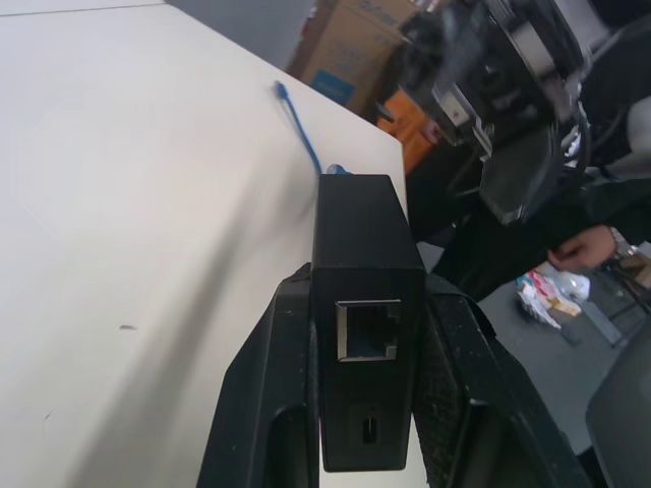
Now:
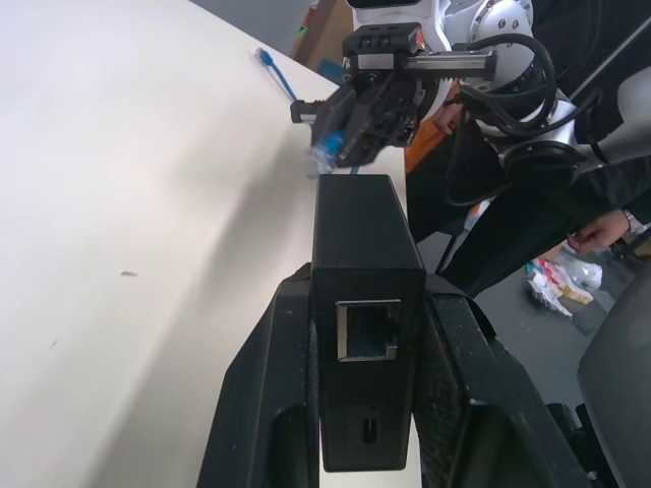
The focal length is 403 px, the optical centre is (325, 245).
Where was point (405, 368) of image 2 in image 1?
on the gripper
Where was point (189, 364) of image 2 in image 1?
[184, 408]
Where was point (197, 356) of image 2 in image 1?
[193, 398]
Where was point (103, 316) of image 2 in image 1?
[89, 356]
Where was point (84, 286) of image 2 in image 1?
[70, 322]
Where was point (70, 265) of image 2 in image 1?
[54, 299]
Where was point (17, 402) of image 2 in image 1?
out of view
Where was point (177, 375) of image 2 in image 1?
[171, 421]
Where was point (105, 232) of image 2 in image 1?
[93, 259]
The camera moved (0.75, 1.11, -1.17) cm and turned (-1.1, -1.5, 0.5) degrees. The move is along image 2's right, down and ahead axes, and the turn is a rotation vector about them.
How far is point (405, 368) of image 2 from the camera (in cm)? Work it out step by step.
In image 1: it moves with the camera, so can't triangulate
Depth by eye ≈ 7.6 cm
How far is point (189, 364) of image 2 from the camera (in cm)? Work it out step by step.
In image 1: (184, 408)
Lens distortion: small
Without the rotation = (184, 408) rotated by (1.1, 1.5, -0.5) degrees = (198, 399)
Disparity in y = 399 - 364 = 35 px
Pixels from centre = 399 - 245 = 154 px
Depth = (focal length * move down - pixels from centre * move ahead) / disparity = (403 * 1.11 - 154 * (-1.17)) / 35 = (447.33 - (-180.18)) / 35 = 627.51 / 35 = 17.9 cm
